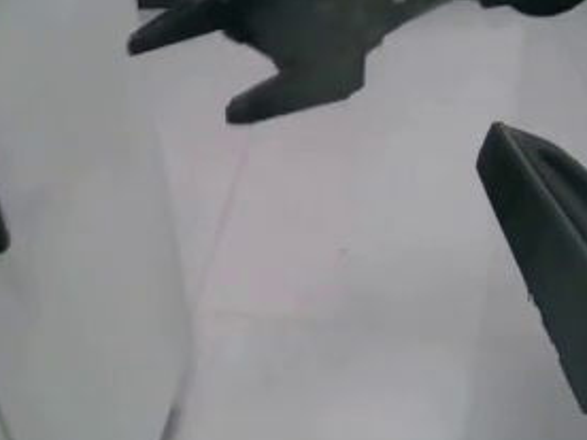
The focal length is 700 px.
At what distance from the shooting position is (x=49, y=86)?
54.7 cm

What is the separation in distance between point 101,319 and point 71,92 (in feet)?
0.764

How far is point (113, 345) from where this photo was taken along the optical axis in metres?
0.720

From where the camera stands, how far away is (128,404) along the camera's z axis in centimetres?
77.2

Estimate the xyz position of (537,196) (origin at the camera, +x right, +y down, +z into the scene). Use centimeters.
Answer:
(3.6, -0.4, 11.1)

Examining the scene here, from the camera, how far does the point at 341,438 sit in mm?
1005

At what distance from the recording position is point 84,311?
0.640 m

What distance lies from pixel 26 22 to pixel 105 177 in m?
0.209

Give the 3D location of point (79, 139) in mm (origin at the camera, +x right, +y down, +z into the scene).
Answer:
(-195, -74, 611)

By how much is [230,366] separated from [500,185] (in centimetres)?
100.9

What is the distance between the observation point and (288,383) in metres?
1.076

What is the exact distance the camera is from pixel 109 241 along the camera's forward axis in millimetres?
693

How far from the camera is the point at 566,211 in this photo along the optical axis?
0.349 feet

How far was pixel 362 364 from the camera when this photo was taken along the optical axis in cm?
110.9

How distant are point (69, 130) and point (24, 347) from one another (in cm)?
19.1

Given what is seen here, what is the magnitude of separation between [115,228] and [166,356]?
267 mm

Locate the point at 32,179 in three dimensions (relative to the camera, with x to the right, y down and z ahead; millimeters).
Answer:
(-206, -32, 526)
